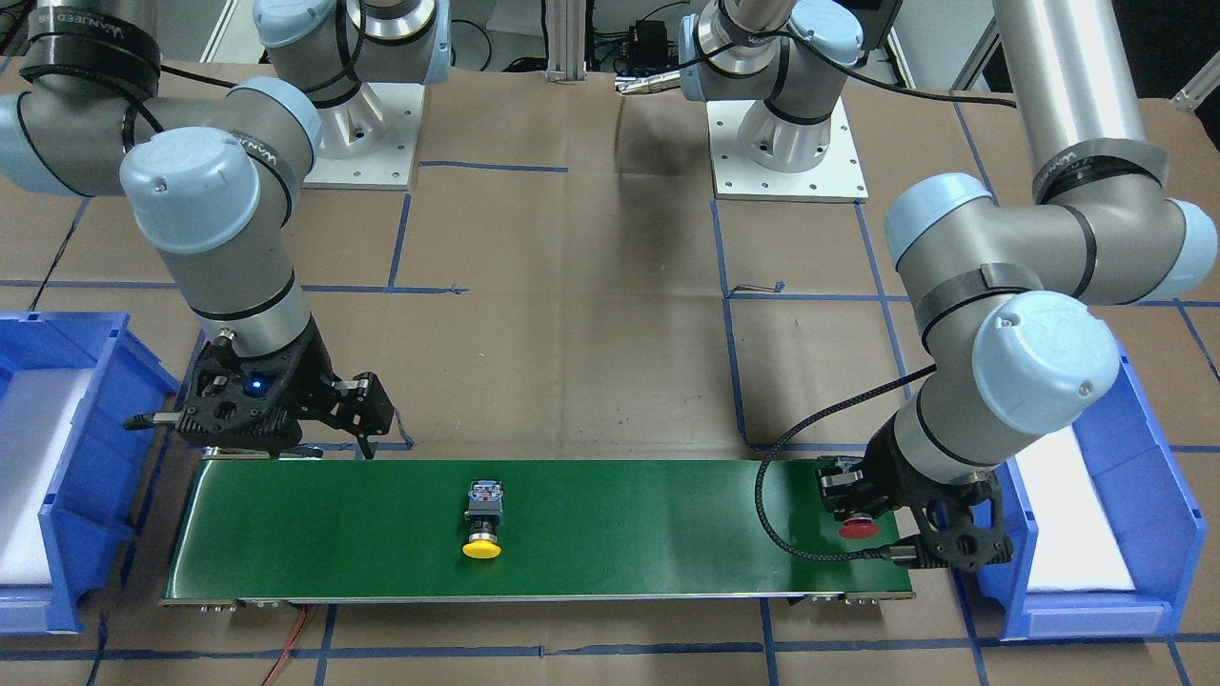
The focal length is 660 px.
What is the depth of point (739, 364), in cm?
93.3
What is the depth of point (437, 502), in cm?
74.4
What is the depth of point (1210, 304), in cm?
102.9
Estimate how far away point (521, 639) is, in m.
0.74
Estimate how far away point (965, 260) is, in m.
0.44
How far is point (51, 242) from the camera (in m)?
0.98
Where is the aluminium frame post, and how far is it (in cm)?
(566, 20), 108.9 cm
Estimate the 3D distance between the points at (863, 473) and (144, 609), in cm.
77.2
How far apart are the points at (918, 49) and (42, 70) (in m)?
2.83
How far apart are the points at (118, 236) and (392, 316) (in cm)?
44.5
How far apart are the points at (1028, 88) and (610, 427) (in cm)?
57.3
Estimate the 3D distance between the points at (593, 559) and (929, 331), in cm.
43.1
